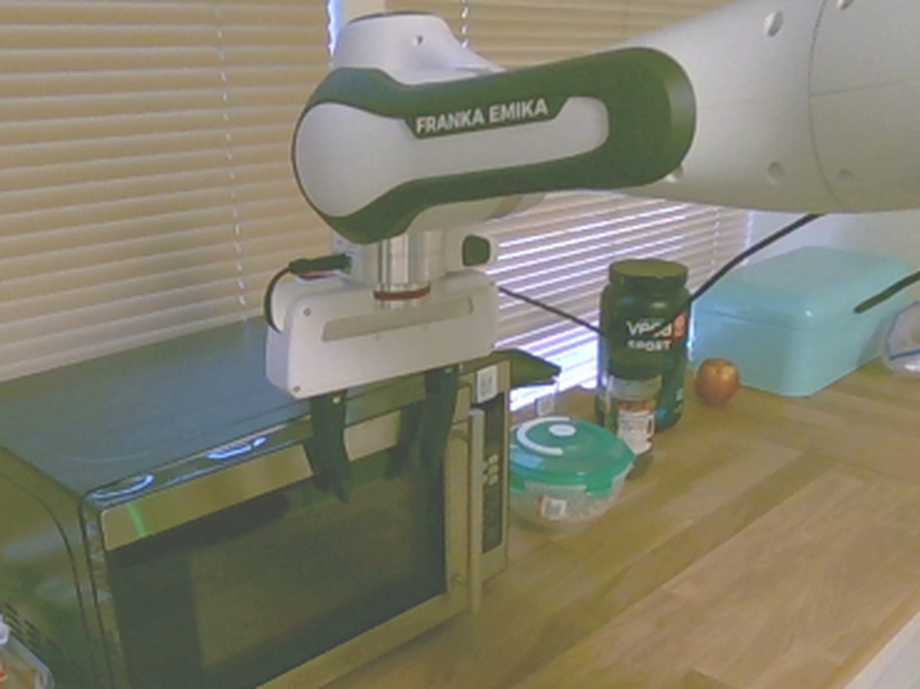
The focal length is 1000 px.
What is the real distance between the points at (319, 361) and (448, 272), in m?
0.116
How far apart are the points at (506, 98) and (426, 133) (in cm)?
5.2
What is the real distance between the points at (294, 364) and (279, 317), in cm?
3.4
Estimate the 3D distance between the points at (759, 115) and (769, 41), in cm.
3.1
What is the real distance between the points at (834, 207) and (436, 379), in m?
0.381
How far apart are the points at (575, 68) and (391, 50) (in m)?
0.218
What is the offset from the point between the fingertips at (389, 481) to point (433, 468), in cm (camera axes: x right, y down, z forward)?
3.7, -1.0, 1.5
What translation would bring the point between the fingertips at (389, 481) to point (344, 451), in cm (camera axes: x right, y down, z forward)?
-3.2, -2.4, -5.4
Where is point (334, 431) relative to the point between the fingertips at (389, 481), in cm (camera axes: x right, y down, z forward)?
-3.8, -3.8, -6.5
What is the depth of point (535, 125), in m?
0.484
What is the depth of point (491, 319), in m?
0.798
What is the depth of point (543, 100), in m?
0.478
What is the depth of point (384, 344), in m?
0.742
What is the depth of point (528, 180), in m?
0.497
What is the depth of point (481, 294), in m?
0.783
